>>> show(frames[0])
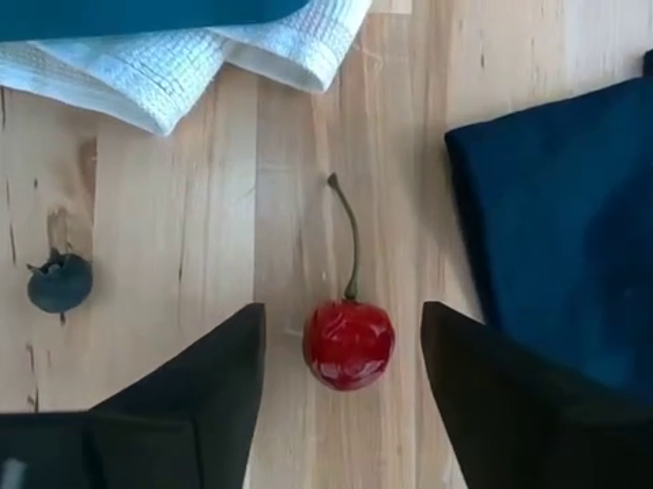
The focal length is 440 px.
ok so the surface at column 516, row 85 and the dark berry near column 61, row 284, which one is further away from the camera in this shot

the surface at column 516, row 85

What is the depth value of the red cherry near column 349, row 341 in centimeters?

approximately 10.4cm

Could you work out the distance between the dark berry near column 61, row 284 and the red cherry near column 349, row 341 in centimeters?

approximately 7.3cm

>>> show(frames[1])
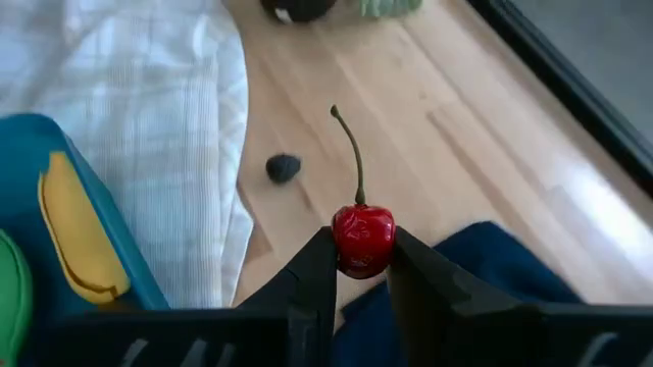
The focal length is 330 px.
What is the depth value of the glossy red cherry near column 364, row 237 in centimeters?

approximately 9.5cm

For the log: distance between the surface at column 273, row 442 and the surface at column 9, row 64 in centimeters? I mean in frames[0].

approximately 12.3cm

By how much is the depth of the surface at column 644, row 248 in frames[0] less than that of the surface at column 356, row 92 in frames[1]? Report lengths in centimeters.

20.0cm

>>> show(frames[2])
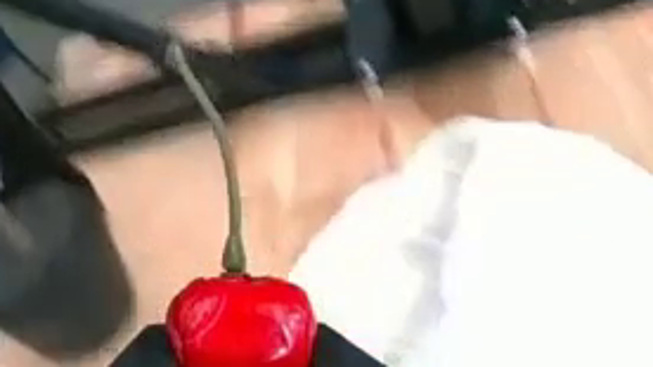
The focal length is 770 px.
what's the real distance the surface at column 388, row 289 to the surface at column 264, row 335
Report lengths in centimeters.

approximately 39.3cm

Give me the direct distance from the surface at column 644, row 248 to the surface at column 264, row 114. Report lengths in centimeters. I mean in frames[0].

approximately 10.6cm

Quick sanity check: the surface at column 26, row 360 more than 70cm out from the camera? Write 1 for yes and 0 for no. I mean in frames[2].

0

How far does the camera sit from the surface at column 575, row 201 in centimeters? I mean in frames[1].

approximately 29.4cm

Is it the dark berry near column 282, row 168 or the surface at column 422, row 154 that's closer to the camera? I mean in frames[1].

the dark berry near column 282, row 168

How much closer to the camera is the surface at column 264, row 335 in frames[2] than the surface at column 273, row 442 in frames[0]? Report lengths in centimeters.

2.2cm

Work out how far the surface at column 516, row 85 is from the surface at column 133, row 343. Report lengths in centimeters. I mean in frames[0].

approximately 12.8cm

